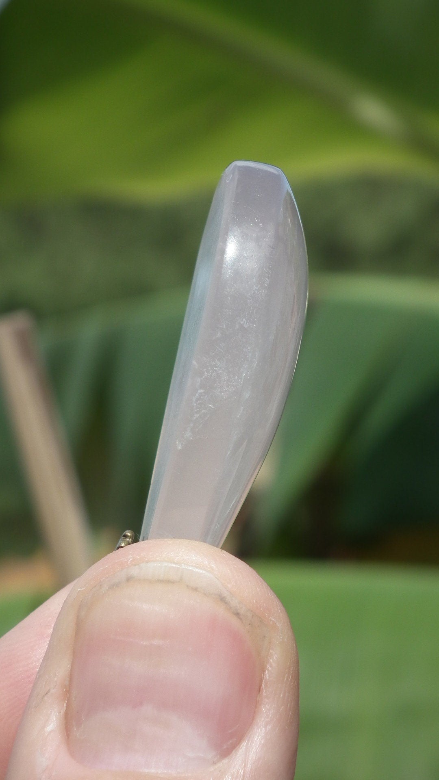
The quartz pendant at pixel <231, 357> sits 0.080 metres from the camera.
